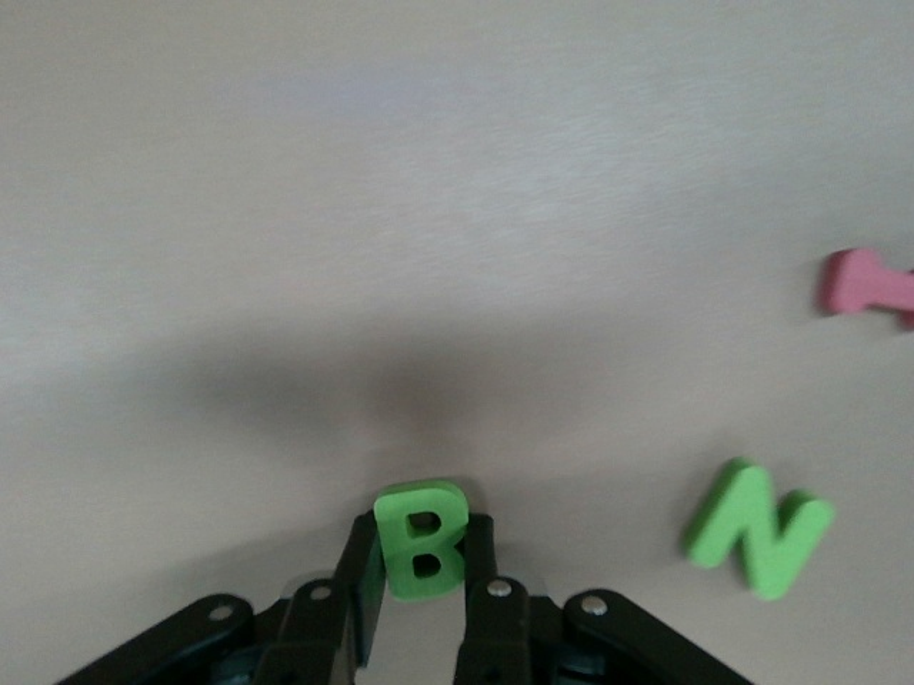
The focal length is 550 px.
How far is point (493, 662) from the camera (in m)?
0.087
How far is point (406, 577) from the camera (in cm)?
14.5
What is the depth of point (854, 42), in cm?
14.2
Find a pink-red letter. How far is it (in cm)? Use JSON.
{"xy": [864, 283], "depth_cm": 14.3}
